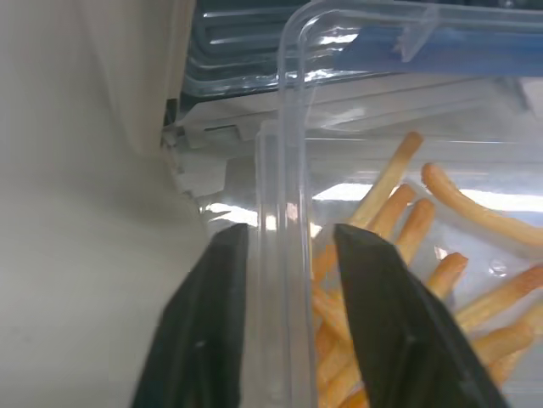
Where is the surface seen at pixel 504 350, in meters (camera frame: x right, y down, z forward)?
(0.099, 0.062, 0.141)

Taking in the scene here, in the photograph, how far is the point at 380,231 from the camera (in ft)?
0.479

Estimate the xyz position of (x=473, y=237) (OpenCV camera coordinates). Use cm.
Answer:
(9.6, 1.5, 15.8)

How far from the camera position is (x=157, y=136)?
0.157 m

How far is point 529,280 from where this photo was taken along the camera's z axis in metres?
0.151

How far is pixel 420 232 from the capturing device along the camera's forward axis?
148mm

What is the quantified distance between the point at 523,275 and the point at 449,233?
3.8 centimetres

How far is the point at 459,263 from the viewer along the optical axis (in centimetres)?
15.2

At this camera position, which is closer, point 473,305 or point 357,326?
point 357,326

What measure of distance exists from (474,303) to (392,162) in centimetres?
7.2

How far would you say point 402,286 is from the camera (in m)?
0.068

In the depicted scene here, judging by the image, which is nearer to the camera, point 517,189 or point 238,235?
point 238,235

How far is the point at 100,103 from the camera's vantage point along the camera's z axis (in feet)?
0.514

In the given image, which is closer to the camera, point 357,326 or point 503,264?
point 357,326

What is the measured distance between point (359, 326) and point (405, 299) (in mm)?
16

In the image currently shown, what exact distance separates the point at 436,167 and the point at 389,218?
0.113 ft

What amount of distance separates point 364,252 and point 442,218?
0.097 m

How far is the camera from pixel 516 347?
0.143 m

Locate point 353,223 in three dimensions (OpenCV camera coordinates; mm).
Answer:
(35, 8, 145)

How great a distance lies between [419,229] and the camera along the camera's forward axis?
0.148 metres

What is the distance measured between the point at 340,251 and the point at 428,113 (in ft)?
0.395
